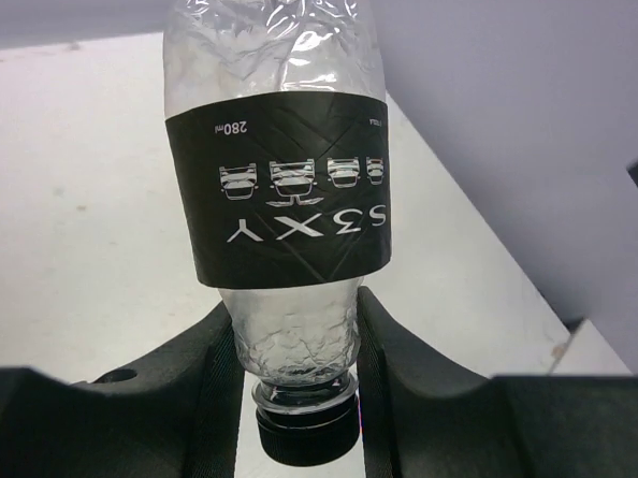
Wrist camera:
**Question:** Tell me the distance from the camera to the surface at (229, 232). Give it in cm. Return JSON.
**Answer:** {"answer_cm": 10.3}

**Question:** I need to know: is the surface at (251, 41) over 5 cm from the camera? Return JSON.
**Answer:** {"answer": true}

**Question:** depth check: the surface at (504, 333) vs the surface at (339, 183), which is farther
Return JSON.
**Answer:** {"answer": "surface at (504, 333)"}

**Question:** Which one's nearer, the surface at (34, 187) or the surface at (483, 257)? Return JSON.
**Answer:** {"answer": "surface at (34, 187)"}

**Question:** How far back from the lens is the surface at (438, 368)? Give it in cm. Return JSON.
**Answer:** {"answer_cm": 7.9}

**Question:** I want to know how far the surface at (34, 187) is from the surface at (504, 333). Give it in cm. Return JSON.
**Answer:** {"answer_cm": 61.0}

